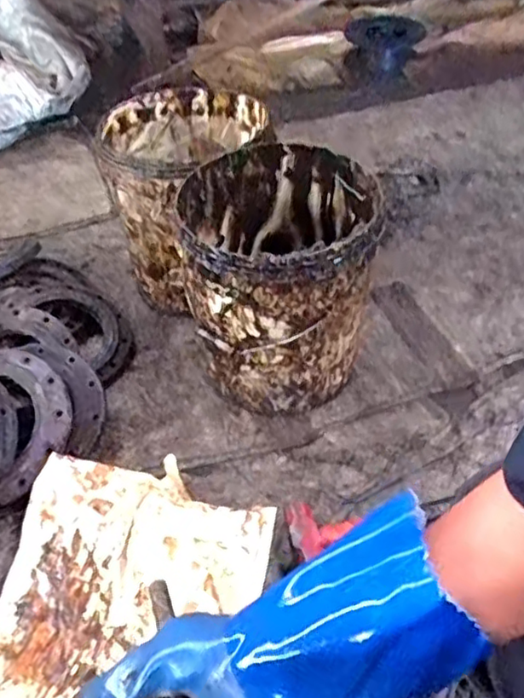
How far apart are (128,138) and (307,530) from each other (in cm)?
77.4

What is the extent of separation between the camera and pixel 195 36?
210.2cm

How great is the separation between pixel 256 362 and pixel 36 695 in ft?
1.61

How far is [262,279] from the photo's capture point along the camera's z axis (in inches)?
32.50

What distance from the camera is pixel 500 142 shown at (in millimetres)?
1365

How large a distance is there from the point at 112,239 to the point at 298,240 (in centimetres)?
48.0

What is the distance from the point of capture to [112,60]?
2063 millimetres

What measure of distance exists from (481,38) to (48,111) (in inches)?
43.35

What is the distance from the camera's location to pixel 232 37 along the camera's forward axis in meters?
2.09

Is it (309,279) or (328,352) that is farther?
(328,352)

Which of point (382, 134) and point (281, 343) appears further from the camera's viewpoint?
point (382, 134)

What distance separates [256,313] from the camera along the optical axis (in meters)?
0.88

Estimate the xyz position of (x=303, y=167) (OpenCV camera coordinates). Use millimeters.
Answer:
(65, -281, 1000)

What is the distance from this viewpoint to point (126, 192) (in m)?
1.05

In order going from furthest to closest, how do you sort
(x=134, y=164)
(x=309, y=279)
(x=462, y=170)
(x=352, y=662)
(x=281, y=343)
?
(x=462, y=170), (x=134, y=164), (x=281, y=343), (x=309, y=279), (x=352, y=662)

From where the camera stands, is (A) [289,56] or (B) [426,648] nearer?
(B) [426,648]

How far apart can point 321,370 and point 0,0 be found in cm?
194.6

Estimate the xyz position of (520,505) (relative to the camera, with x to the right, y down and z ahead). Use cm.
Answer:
(13.2, 8.0, 32.9)

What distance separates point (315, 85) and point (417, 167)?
1.711ft

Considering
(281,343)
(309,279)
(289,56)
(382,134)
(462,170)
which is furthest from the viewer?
(289,56)

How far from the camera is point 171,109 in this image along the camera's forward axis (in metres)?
1.20

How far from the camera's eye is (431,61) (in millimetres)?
1632

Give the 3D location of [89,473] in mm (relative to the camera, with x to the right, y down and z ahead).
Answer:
(-235, 169, 880)
